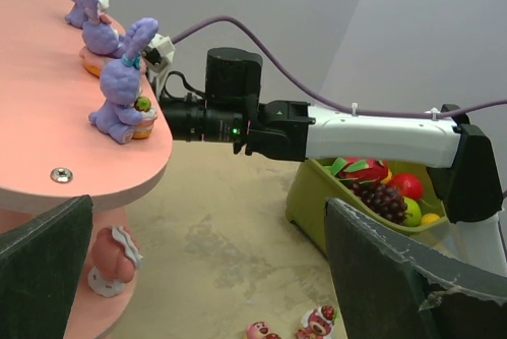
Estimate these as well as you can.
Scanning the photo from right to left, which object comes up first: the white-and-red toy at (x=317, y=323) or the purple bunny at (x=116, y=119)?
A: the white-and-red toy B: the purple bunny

A

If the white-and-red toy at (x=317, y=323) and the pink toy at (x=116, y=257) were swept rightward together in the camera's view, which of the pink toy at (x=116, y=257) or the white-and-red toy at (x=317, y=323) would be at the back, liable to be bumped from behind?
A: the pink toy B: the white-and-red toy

A

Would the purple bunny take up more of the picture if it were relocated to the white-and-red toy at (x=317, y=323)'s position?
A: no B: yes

A

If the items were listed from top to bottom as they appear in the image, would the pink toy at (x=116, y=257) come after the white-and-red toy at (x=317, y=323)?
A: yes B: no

B

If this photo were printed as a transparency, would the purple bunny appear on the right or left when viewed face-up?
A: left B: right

A

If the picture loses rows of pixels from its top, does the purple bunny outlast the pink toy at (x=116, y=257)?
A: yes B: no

B

